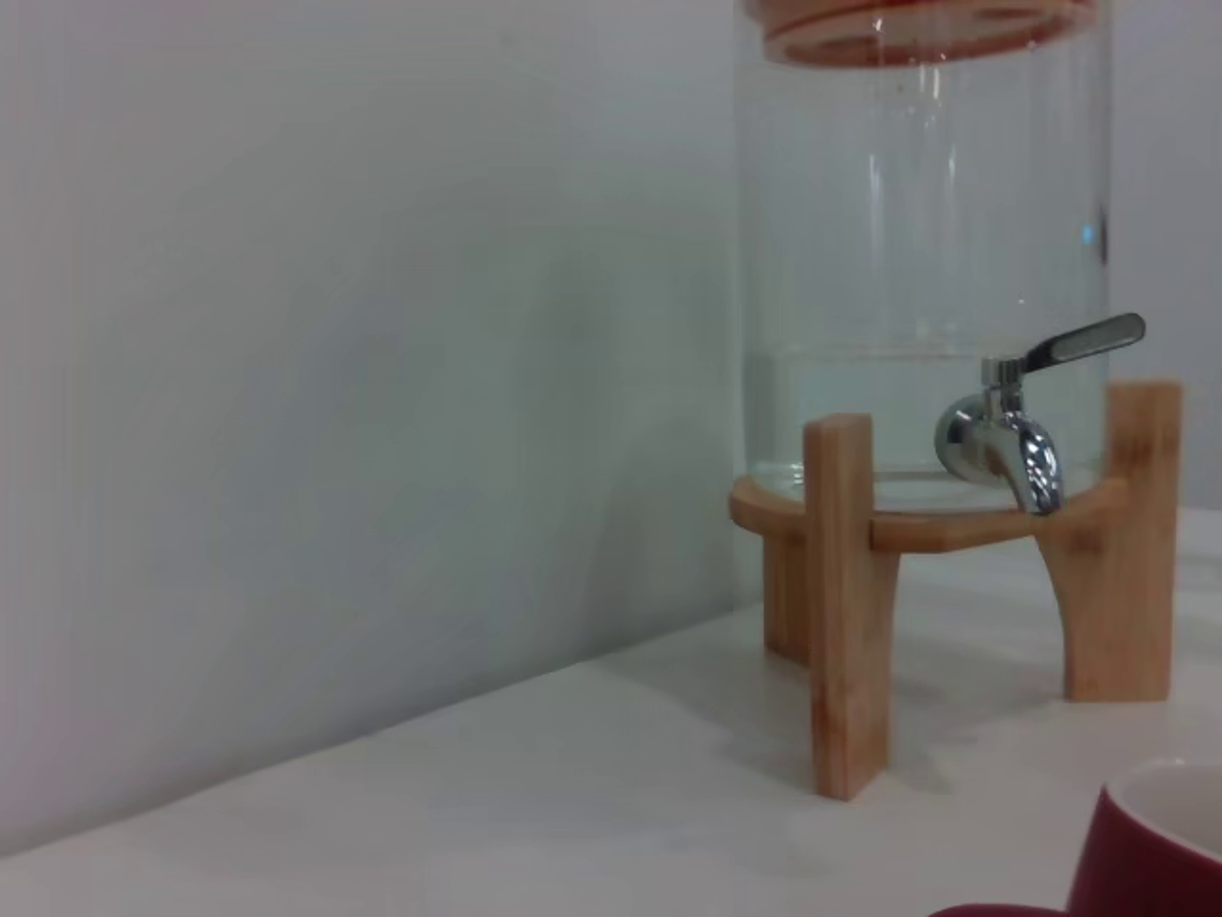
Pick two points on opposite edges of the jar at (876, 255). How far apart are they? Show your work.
Real size: about 14.1 cm
Edge pixels: (741, 255), (1106, 255)
Apparent size = 1106 - 741 = 365 px
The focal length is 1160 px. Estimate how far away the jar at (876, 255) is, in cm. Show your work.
Distance = focal length * real size / apparent size = 1160 * 14.1 / 365 = 44.8 cm
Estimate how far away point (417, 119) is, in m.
0.498
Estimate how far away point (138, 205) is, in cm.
42.8
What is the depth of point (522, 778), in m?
0.460
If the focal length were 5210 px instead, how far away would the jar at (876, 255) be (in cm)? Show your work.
Distance = focal length * real size / apparent size = 5210 * 14.1 / 365 = 201.3 cm
